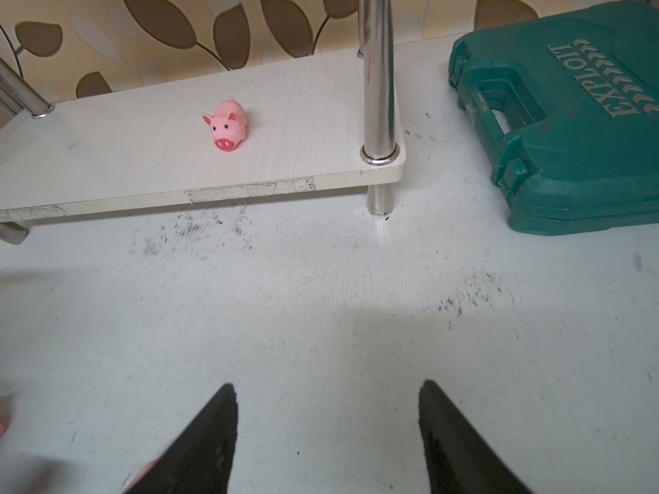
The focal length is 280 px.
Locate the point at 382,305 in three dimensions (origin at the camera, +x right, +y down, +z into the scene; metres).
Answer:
(0.044, 0.045, 0.234)

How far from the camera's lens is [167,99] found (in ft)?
1.227

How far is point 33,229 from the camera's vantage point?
373 mm

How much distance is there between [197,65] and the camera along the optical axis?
0.502 metres

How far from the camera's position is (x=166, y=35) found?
0.466 metres

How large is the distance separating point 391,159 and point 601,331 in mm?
185

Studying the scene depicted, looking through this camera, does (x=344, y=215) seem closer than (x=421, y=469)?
No

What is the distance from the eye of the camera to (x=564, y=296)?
0.215 m

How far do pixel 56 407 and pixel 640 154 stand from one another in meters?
0.491

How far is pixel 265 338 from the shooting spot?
0.235m

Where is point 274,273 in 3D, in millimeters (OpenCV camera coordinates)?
(-54, 24, 268)

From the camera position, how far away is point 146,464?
199mm

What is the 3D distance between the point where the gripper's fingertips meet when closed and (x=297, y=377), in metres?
0.128

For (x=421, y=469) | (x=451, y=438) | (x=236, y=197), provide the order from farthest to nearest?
(x=236, y=197) → (x=421, y=469) → (x=451, y=438)

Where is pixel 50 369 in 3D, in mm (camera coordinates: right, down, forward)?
(-262, 107, 252)

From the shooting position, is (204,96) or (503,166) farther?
(204,96)

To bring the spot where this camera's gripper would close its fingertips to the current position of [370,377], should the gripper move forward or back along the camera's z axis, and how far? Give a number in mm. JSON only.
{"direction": "forward", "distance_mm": 110}

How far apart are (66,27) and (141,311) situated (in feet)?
1.751

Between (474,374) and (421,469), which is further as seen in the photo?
(474,374)

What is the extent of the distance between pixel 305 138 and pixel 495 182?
18.5 cm

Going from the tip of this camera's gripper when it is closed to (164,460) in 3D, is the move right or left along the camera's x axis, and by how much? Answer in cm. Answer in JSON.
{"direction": "left", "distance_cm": 3.6}

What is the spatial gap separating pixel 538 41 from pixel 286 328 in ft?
1.186

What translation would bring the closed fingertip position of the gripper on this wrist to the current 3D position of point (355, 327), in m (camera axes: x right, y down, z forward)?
(0.023, 0.012, 0.132)

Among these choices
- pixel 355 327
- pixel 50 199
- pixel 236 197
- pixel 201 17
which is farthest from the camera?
pixel 201 17

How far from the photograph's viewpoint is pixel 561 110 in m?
0.229

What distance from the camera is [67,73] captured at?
0.521 meters

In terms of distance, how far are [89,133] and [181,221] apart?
0.181 metres
